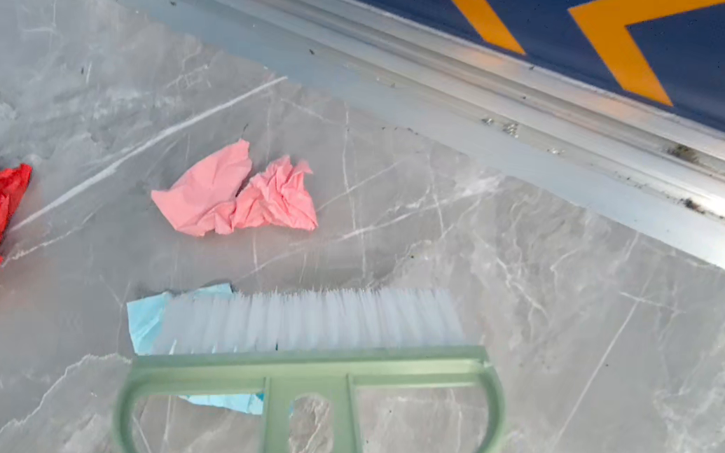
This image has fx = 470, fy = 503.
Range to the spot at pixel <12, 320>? 9.6 inches
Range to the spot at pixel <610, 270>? 8.7 inches
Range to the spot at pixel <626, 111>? 11.4 inches
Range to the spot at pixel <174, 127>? 10.4 inches
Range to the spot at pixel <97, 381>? 9.0 inches
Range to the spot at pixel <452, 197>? 9.3 inches
